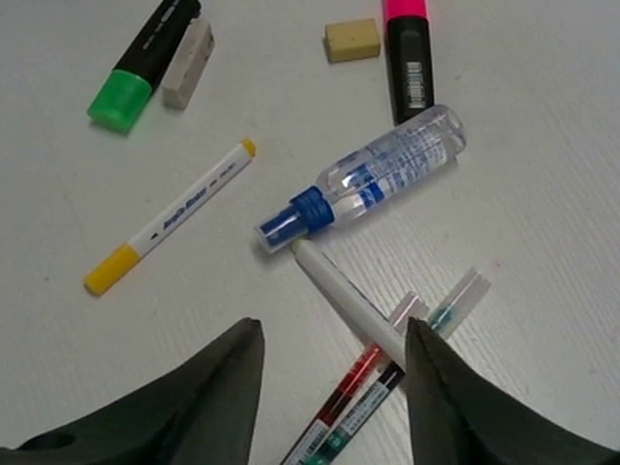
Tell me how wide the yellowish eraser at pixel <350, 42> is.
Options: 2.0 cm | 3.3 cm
3.3 cm
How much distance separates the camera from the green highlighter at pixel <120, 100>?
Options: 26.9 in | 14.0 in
14.0 in
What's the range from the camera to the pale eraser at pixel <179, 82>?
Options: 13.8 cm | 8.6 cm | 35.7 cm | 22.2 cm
35.7 cm
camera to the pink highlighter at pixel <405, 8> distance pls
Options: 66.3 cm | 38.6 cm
38.6 cm
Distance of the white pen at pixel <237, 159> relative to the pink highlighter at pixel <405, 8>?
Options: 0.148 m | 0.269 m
0.148 m
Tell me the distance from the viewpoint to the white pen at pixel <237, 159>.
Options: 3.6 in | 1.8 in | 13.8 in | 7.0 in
13.8 in
